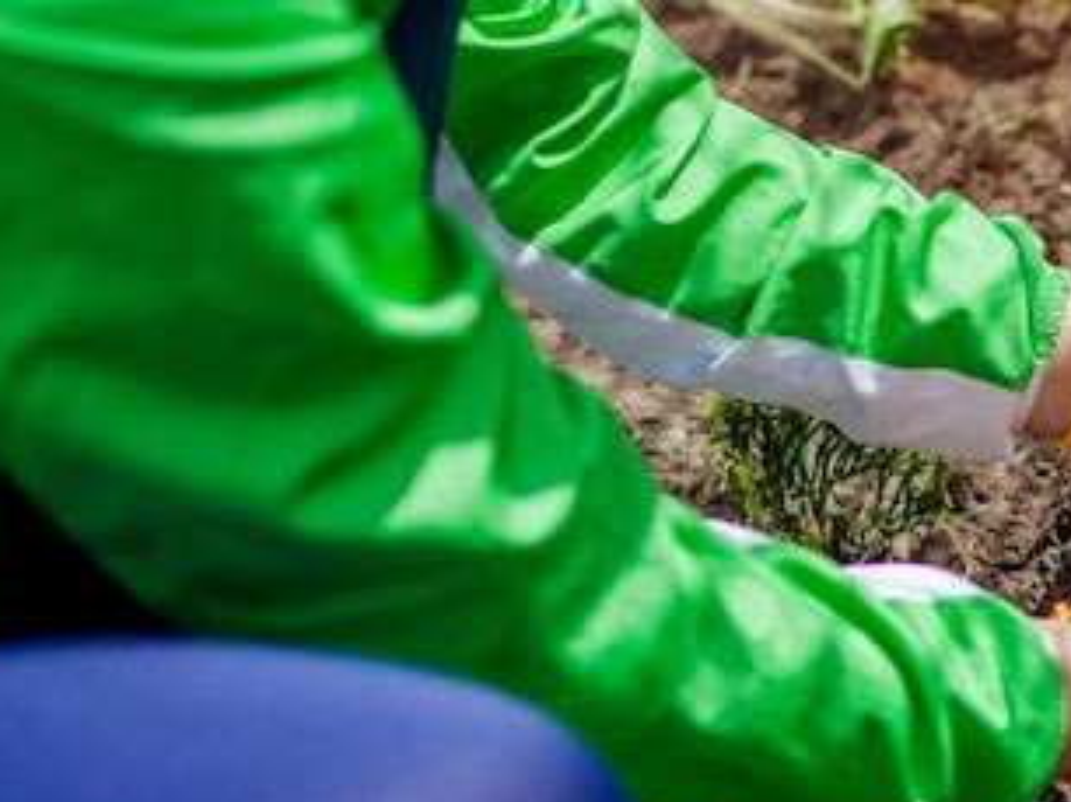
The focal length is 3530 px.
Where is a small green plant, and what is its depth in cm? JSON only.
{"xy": [820, 481], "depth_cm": 116.3}
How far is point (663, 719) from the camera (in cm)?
90.9
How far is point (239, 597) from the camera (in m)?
0.859
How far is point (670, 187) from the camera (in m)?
1.077
